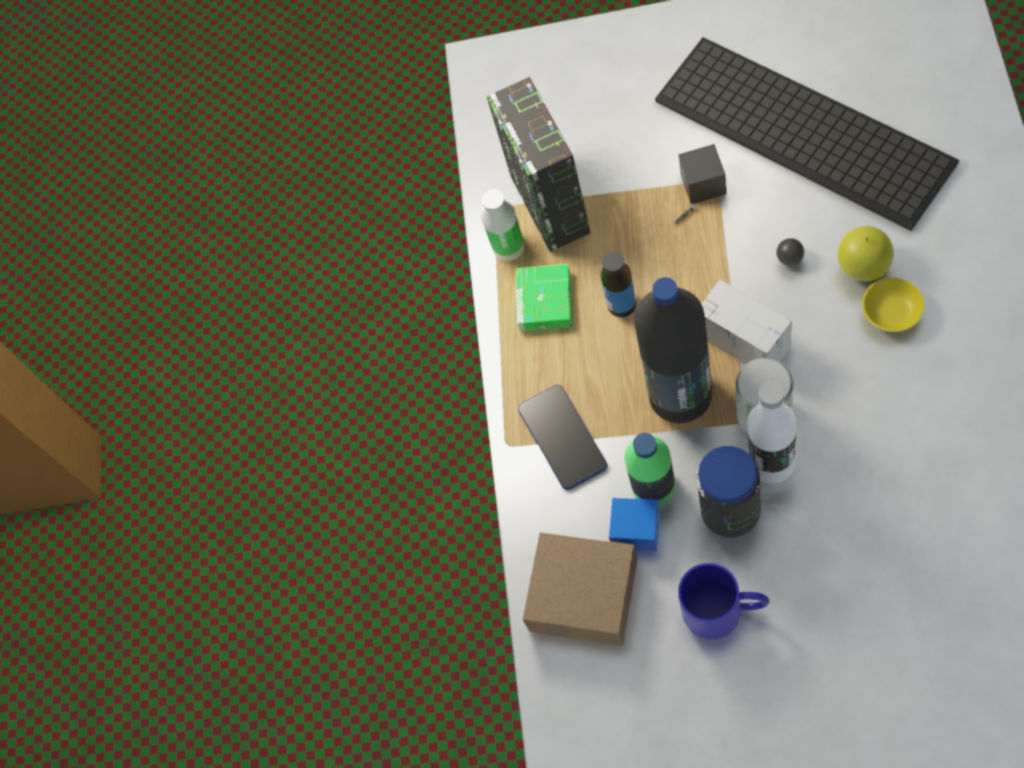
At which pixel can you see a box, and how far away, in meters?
(580, 588), 1.917 meters

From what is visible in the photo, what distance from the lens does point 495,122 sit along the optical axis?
2.10 metres

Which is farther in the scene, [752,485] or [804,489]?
[804,489]

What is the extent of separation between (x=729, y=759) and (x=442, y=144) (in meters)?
1.72

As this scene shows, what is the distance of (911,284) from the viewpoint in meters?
2.06

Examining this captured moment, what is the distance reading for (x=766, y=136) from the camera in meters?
2.20

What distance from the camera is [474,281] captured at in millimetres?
2195

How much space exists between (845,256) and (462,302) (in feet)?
3.73

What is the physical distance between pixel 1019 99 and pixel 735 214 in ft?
3.79

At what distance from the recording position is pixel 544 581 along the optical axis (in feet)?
6.33

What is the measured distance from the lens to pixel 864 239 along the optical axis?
2.04 metres

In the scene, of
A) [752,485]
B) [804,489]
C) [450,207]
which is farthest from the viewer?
[450,207]

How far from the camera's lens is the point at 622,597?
1904 mm

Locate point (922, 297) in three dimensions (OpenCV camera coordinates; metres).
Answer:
(0.557, -0.117, 2.045)

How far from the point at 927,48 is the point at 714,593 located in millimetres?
895

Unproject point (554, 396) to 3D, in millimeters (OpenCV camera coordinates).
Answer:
(59, 17, 2089)

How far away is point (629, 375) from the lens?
2.09 metres

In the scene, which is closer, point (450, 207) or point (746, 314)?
point (746, 314)

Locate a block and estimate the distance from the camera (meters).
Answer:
[635,522], 1.954 meters
